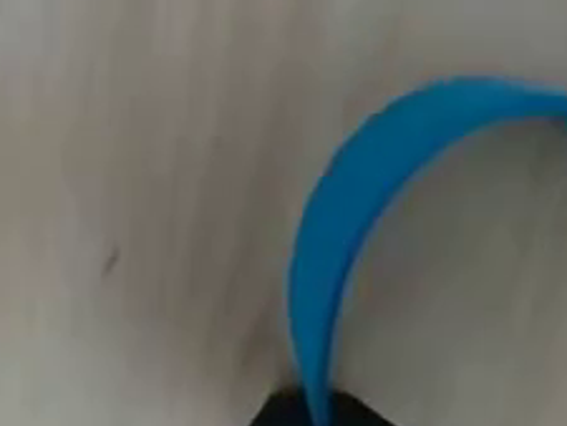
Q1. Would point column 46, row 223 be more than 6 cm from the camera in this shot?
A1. yes

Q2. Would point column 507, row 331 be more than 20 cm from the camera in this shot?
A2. no

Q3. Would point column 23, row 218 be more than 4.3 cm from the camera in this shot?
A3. yes

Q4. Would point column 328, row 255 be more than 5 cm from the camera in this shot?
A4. yes

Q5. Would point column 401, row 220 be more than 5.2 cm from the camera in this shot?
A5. yes

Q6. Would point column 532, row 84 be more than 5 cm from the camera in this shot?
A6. yes

